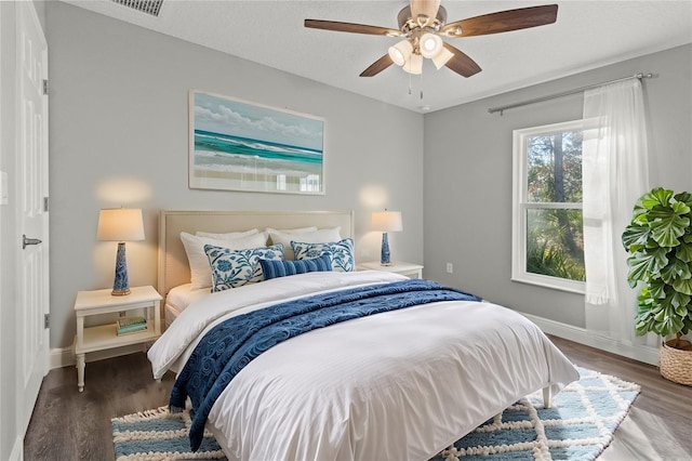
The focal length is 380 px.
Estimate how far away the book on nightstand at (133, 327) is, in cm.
269.1
